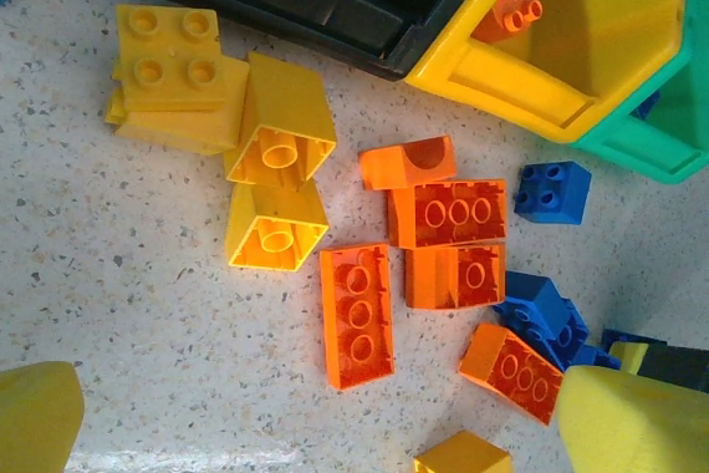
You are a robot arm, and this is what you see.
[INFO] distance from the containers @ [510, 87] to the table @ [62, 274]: 20.8 centimetres.
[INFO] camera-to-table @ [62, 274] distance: 17.4 centimetres.
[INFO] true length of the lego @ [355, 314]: 6.5 centimetres.
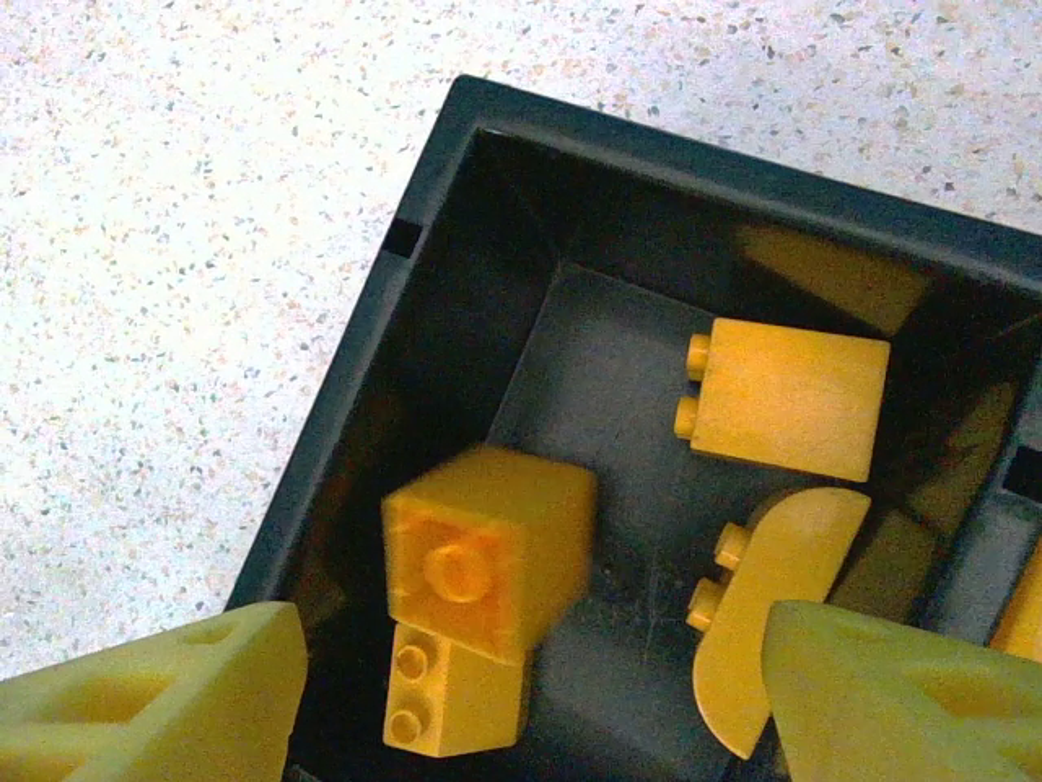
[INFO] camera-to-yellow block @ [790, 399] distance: 14.1 centimetres.
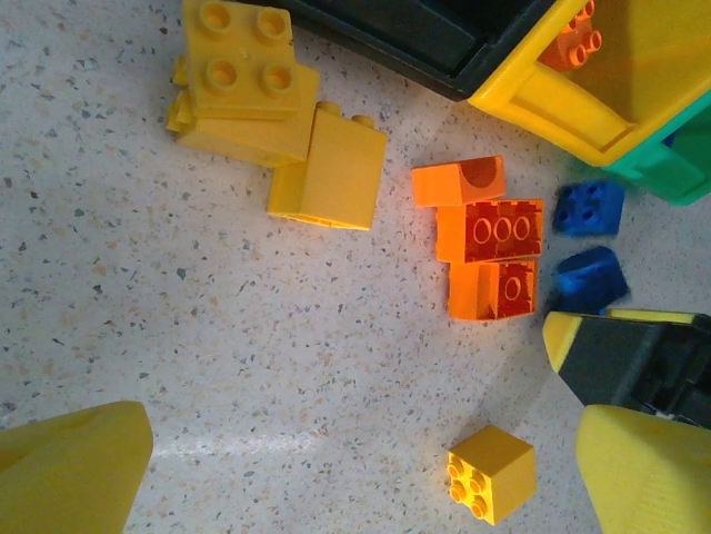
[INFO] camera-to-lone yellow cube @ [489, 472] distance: 23.4 centimetres.
